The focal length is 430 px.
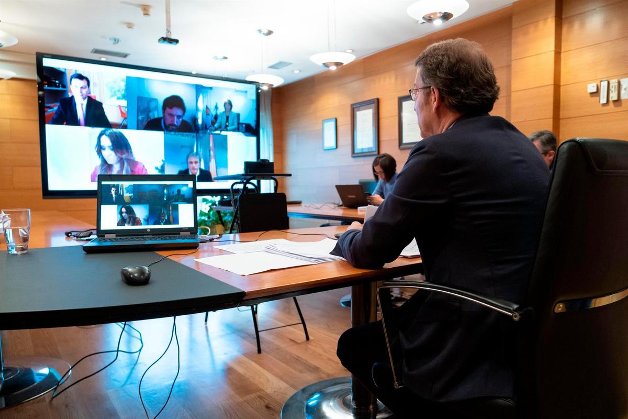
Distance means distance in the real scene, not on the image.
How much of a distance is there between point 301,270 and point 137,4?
14.7 ft

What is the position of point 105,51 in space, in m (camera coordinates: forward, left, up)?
(6.11, 2.97, 2.25)

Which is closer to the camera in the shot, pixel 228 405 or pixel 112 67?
pixel 228 405

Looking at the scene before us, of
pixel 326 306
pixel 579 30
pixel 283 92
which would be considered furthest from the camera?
pixel 283 92

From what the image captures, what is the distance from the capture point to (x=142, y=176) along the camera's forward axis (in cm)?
168

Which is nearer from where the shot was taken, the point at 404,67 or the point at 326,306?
the point at 326,306

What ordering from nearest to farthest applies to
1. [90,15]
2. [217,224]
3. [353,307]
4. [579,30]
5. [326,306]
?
[353,307] < [326,306] < [579,30] < [90,15] < [217,224]

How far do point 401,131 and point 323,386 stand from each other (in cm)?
446

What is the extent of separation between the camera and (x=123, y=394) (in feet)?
6.50

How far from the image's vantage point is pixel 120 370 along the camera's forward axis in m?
2.23

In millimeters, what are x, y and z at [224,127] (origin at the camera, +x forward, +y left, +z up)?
(4988, 1045, 960)

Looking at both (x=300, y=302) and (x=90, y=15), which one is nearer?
(x=300, y=302)

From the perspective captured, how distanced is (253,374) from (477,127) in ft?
5.60

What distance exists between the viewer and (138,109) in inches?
179

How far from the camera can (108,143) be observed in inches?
176

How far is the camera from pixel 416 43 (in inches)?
223

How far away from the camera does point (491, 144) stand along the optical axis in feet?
3.29

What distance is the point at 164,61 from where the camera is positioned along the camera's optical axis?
21.6ft

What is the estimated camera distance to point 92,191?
13.4ft

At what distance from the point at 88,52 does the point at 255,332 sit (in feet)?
17.6

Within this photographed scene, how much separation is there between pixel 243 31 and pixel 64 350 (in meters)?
4.21

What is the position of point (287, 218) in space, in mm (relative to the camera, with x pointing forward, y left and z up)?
(2936, 185, -59)

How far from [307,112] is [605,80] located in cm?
485
